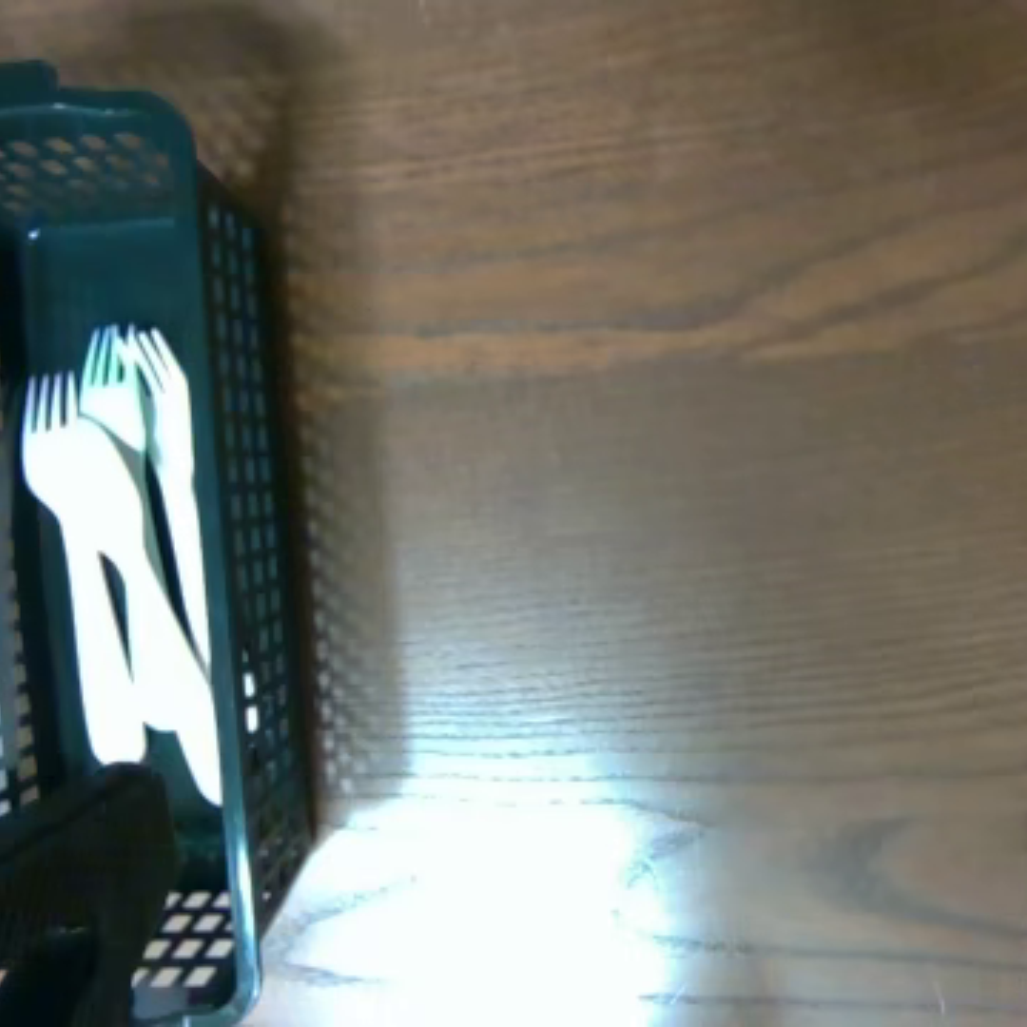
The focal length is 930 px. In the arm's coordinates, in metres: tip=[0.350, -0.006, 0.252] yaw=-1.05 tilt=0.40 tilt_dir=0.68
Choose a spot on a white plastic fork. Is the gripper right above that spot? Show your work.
White plastic fork: pixel (52, 443)
Going straight down, the gripper lands at: (646, 579)
Offset right in the image ≈ -0.226 m
Offset up in the image ≈ 0.050 m
Image right, in the arm's axes = (cos(yaw), sin(yaw)) = (cos(-1.05), sin(-1.05)) = (0.498, -0.867)
Image up, in the arm's axes = (-sin(yaw), cos(yaw)) = (0.867, 0.498)
Move = offset right × image right + offset up × image up = -0.226 × (0.498, -0.867) + 0.050 × (0.867, 0.498) = (-0.069, 0.221) m
Goal = tip + move = (0.350, -0.006) + (-0.069, 0.221) = (0.281, 0.215) m
Distance to move = √((-0.069)² + 0.221²) = 0.232 m
Lined up (within 0.02 m)? 0.232 ≥ 0.02, so no
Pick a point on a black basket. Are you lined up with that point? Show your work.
Black basket: pixel (15, 212)
Going straight down, the gripper lands at: (646, 579)
Offset right in the image ≈ -0.237 m
Offset up in the image ≈ 0.136 m
Image right, in the arm's axes = (cos(yaw), sin(yaw)) = (cos(-1.05), sin(-1.05)) = (0.498, -0.867)
Image up, in the arm's axes = (-sin(yaw), cos(yaw)) = (0.867, 0.498)
Move = offset right × image right + offset up × image up = -0.237 × (0.498, -0.867) + 0.136 × (0.867, 0.498) = (0.000, 0.273) m
Goal = tip + move = (0.350, -0.006) + (0.000, 0.273) = (0.350, 0.267) m
Distance to move = √(0.000² + 0.273²) = 0.273 m
Lined up (within 0.02 m)? 0.273 ≥ 0.02, so no
